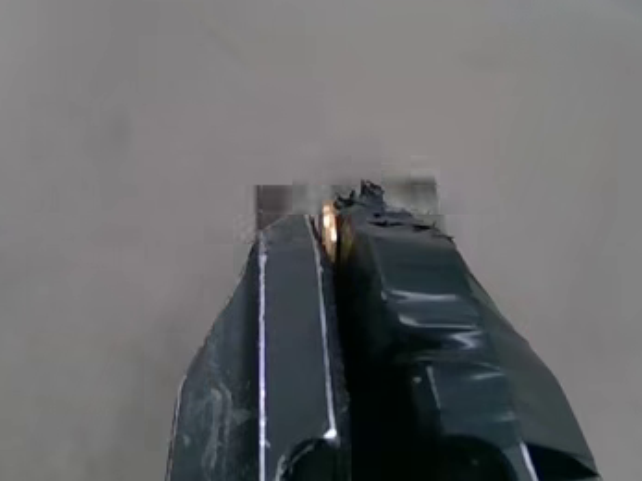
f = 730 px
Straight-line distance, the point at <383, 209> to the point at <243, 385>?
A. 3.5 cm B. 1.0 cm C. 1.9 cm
A. 3.5 cm
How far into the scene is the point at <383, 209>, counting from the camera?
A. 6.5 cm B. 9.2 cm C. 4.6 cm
B. 9.2 cm
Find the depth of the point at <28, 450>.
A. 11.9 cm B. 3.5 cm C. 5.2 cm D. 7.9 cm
A. 11.9 cm
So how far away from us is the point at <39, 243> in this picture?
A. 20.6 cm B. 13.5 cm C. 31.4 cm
B. 13.5 cm
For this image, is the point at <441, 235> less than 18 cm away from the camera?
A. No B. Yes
B. Yes
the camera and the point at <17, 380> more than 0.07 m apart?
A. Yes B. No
A. Yes
